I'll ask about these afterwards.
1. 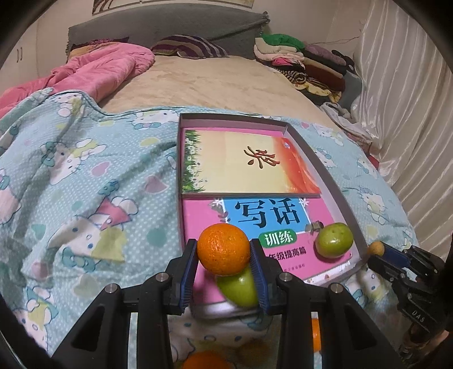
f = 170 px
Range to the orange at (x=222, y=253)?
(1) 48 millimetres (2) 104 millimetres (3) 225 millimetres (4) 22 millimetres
2

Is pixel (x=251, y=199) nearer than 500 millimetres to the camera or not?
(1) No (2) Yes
2

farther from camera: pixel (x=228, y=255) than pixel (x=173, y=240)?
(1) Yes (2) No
2

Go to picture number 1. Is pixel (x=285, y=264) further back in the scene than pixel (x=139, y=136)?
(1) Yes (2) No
2

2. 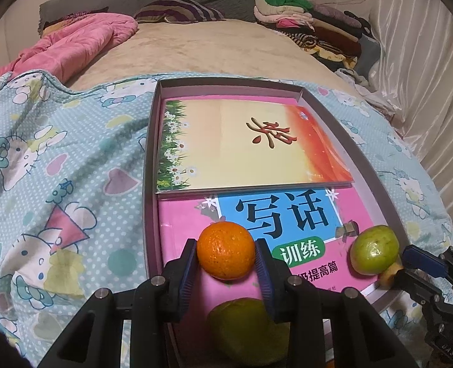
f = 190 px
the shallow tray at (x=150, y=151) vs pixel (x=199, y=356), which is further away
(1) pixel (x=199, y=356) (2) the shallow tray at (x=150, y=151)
2

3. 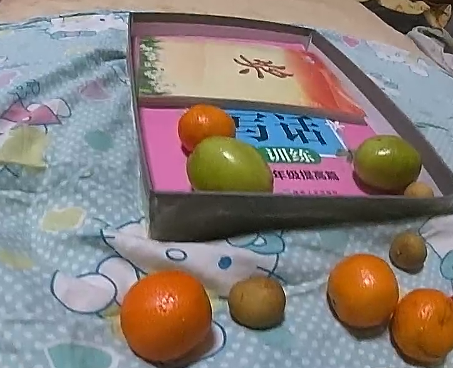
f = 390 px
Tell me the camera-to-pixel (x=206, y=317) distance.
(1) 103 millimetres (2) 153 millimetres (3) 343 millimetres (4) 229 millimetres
2

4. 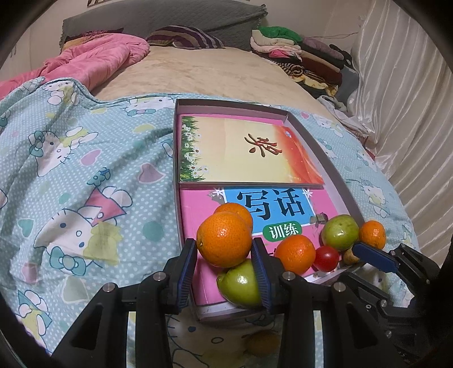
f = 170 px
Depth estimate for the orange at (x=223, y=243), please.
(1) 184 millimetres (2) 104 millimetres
2

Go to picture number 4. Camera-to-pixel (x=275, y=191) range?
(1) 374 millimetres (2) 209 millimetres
2

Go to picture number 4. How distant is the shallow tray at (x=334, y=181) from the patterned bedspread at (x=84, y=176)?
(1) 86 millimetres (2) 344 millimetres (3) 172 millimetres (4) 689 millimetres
2

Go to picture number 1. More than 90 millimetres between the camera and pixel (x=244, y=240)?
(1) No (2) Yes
2

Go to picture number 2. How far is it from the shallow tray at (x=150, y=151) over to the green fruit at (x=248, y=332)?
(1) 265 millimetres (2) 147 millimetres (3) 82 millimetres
2

